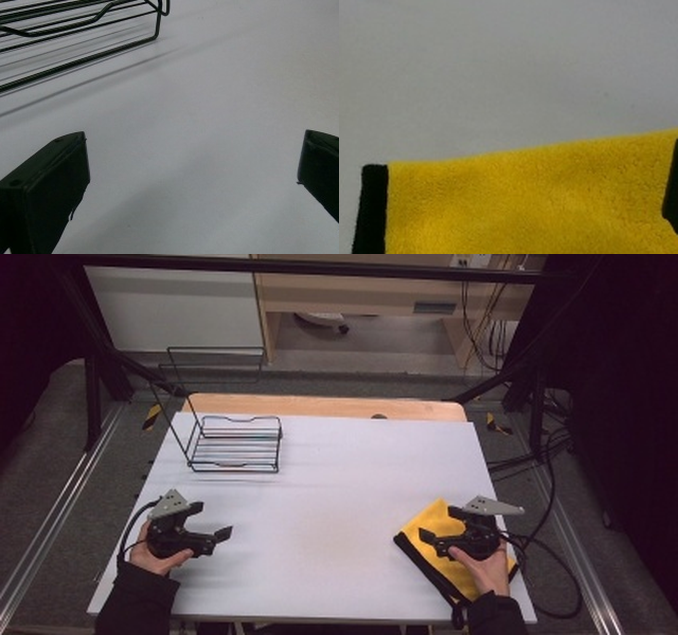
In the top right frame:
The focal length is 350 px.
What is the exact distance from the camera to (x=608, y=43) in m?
0.222

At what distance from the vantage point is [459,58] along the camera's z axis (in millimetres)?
228

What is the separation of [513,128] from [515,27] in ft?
0.291

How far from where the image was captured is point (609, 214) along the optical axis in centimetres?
15.2

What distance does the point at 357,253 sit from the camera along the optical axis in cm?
14.8

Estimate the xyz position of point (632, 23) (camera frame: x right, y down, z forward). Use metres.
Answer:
(0.078, -0.067, 0.233)

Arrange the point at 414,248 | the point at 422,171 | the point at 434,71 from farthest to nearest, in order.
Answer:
the point at 434,71 → the point at 422,171 → the point at 414,248

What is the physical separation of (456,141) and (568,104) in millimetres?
64

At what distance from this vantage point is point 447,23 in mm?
255

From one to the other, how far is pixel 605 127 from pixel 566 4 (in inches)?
4.45

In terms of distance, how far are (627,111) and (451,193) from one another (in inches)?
3.92

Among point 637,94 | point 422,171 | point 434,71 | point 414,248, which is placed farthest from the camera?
point 434,71

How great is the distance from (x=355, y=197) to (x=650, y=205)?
0.448ft

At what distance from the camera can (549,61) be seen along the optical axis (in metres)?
0.218

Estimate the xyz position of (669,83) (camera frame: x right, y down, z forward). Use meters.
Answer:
(0.085, -0.023, 0.197)

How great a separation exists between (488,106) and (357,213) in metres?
0.090

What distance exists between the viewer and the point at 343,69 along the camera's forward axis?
0.769 ft

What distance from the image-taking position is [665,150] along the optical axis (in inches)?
6.66

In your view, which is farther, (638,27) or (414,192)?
(638,27)

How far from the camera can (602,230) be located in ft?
0.482

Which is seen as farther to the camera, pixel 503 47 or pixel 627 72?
pixel 503 47

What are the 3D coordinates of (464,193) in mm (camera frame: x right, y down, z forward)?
(-21, 31, 161)
